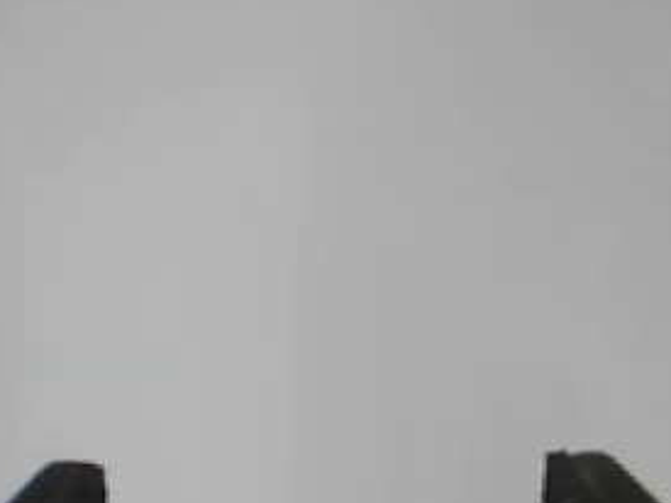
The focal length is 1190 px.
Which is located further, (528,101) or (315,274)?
(528,101)

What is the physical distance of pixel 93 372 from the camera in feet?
1.33

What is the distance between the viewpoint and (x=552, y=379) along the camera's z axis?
0.41 m

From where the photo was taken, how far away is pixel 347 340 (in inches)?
16.53

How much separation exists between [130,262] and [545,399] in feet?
0.51

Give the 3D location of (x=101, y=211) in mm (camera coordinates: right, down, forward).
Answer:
(-88, -15, 450)

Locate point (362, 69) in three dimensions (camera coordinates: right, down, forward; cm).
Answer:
(1.1, -7.6, 50.6)

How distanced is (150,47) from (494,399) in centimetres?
21.3

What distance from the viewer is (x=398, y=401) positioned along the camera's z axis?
1.330ft

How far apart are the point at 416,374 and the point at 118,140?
155 mm

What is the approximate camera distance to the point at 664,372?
0.42 meters

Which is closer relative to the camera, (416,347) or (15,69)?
(416,347)

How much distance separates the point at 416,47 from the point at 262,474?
215mm

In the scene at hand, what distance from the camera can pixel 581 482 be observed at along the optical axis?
10.8 centimetres

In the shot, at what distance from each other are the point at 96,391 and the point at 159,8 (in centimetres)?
19.4

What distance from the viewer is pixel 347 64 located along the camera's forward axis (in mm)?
508

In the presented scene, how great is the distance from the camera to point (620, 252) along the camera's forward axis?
0.45m

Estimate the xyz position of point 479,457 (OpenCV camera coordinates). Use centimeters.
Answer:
(4.8, 6.8, 39.4)

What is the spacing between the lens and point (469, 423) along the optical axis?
0.40m

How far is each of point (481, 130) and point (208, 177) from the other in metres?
0.11
